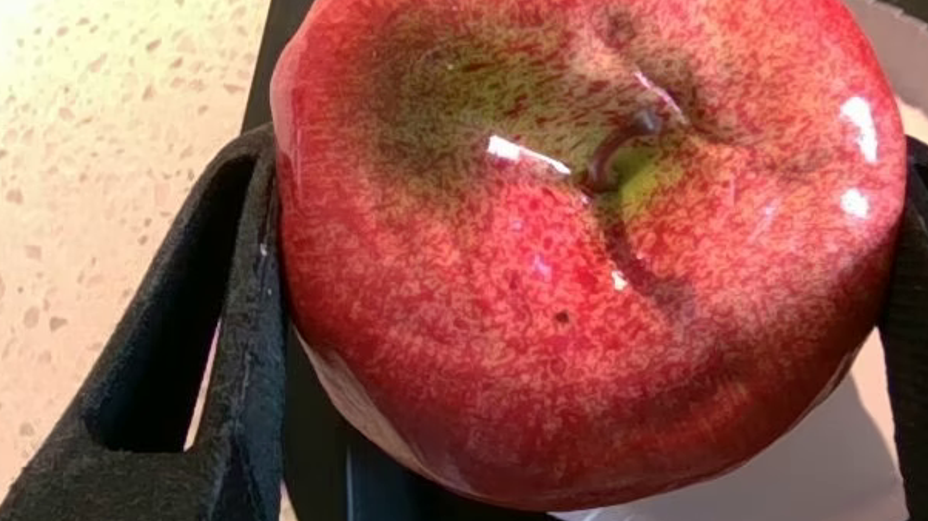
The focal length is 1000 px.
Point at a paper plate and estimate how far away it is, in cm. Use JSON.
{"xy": [813, 497], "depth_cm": 15.1}
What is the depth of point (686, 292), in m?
0.097
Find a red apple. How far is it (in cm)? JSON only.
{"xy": [635, 324], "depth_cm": 9.6}
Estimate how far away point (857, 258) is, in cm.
10.3
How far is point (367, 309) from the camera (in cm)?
10.1
